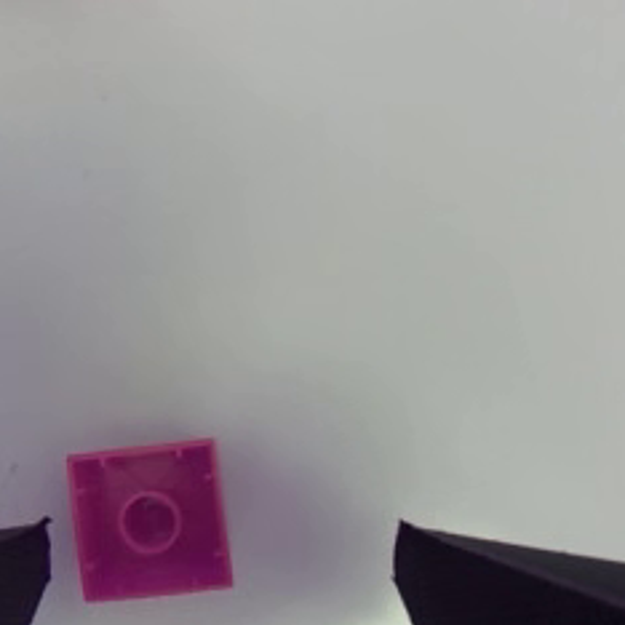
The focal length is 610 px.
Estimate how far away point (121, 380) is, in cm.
15.0
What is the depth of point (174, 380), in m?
0.150
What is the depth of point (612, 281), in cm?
15.5
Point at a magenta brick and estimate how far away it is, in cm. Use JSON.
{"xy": [142, 490], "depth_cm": 12.7}
